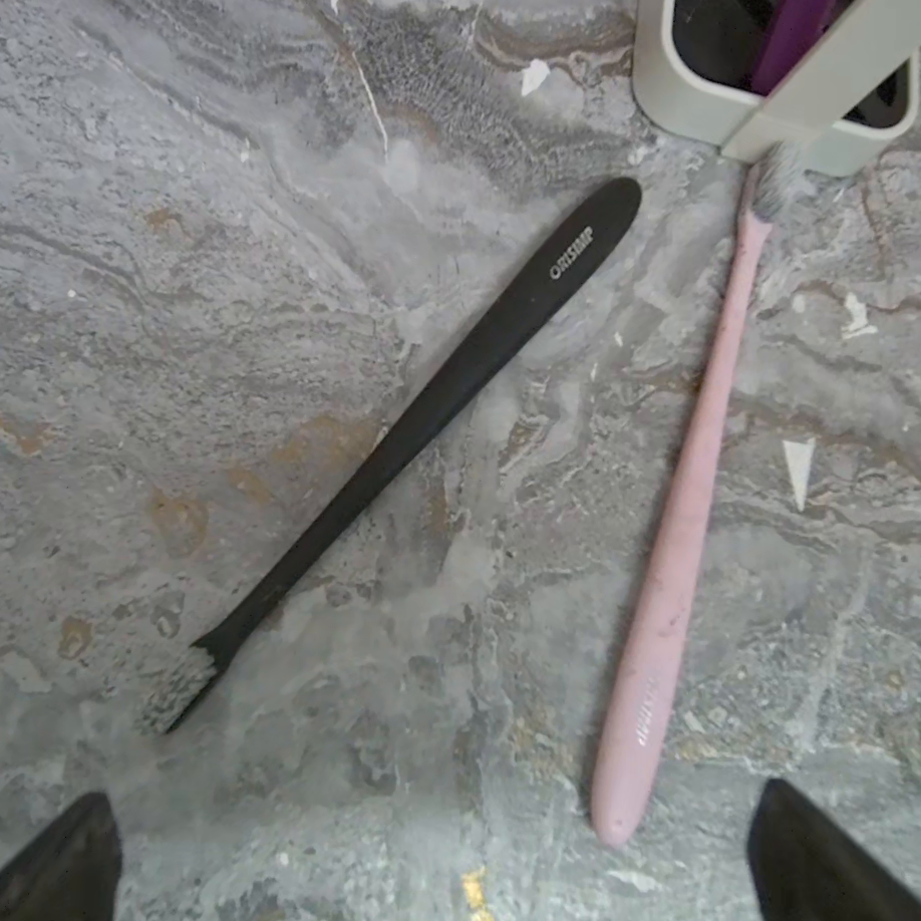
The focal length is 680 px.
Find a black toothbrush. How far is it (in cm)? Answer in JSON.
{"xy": [562, 264], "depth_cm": 18.3}
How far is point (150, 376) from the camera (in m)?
0.17
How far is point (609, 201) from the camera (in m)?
0.19
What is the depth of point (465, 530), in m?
0.17
